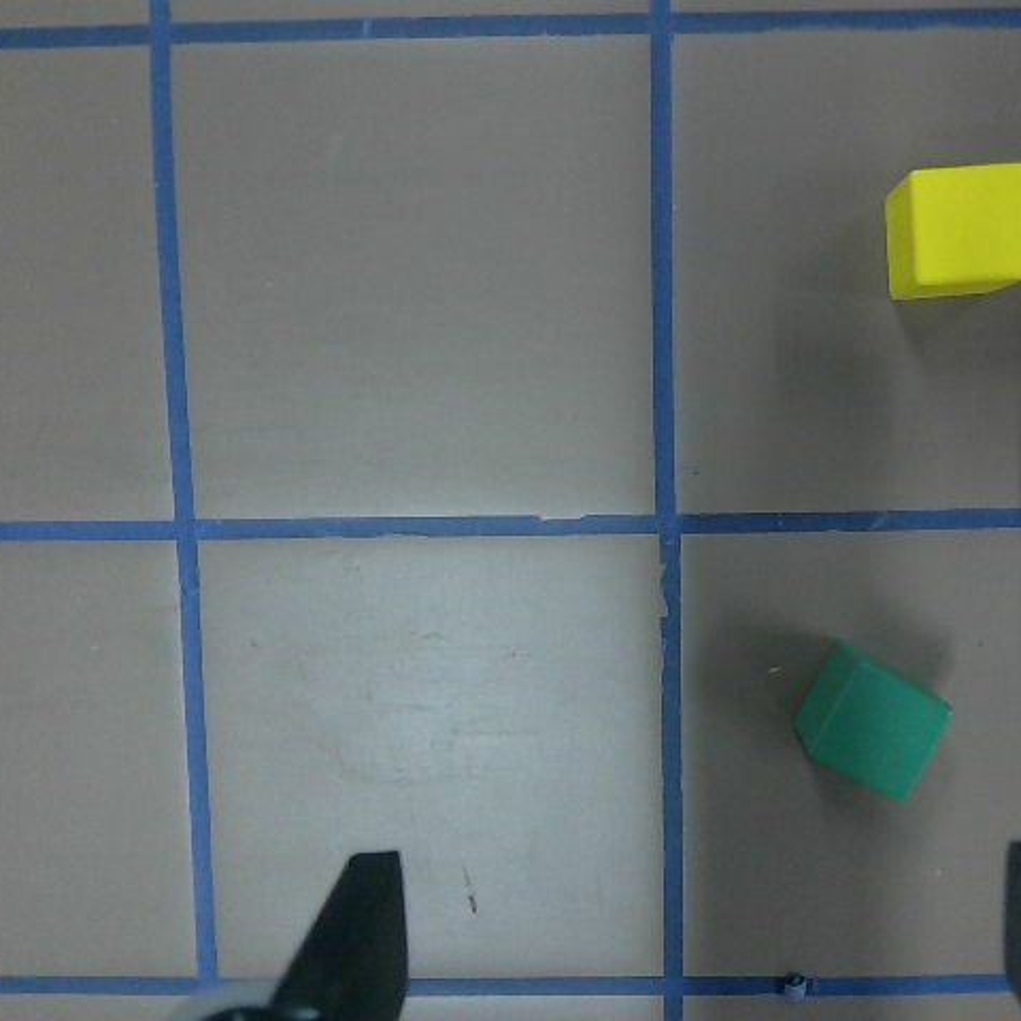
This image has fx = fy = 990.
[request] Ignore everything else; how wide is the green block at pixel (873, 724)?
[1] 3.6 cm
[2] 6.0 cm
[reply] 2
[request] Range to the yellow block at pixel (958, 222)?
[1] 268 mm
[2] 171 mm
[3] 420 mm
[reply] 3
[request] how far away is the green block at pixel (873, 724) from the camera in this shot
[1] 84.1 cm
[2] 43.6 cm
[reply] 2
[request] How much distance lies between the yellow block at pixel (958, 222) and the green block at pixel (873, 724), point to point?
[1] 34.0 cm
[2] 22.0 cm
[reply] 2
